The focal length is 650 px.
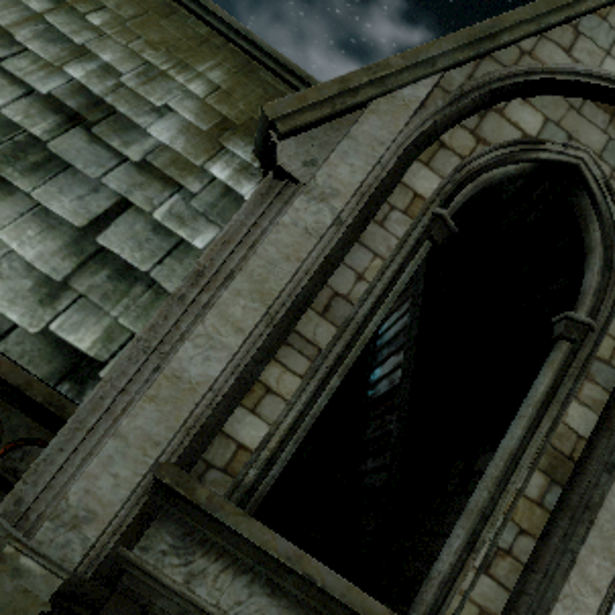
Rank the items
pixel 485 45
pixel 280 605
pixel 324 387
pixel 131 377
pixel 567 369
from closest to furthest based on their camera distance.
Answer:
pixel 280 605 → pixel 131 377 → pixel 324 387 → pixel 567 369 → pixel 485 45

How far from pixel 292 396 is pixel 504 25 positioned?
425cm

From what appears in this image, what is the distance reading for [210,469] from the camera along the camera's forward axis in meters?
5.09

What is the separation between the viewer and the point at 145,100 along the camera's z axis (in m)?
8.76

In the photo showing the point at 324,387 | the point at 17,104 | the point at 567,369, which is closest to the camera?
the point at 324,387

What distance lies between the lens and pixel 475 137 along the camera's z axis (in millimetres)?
6541

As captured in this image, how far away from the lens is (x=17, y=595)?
427 cm

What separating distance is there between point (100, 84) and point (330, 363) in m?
5.18

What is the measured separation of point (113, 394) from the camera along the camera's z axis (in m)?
5.20

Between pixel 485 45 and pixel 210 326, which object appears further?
pixel 485 45

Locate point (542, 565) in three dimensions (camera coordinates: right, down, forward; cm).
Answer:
(201, 220, 523)

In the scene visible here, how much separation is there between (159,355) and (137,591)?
1.82 m

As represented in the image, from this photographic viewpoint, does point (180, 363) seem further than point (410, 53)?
No

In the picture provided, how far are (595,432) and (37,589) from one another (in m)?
4.74

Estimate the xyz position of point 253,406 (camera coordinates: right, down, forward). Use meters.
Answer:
(-0.43, 0.83, 5.30)

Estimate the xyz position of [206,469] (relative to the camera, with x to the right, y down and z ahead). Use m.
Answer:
(-0.78, 1.30, 5.09)

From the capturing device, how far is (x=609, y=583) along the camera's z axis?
5.14 meters

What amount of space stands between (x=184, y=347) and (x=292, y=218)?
144 cm

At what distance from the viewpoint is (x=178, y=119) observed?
348 inches

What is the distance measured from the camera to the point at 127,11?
9.79 meters

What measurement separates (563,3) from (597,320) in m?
3.30

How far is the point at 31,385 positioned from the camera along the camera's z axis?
5631mm

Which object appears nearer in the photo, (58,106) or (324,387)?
(324,387)
